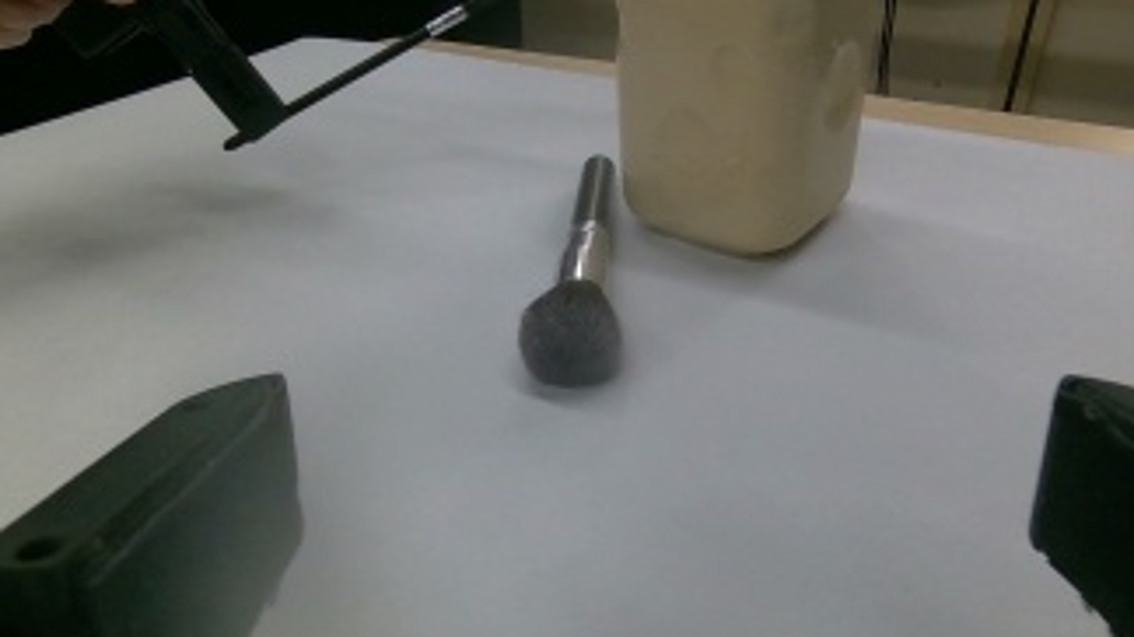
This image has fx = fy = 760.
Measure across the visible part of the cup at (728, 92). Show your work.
Actual span: about 9.7 cm
Edge pixels: (621, 92), (866, 92)
Apparent span = 866 - 621 = 245 px
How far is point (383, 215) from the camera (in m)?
0.365
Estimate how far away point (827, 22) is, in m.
0.259
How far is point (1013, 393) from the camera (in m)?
0.232
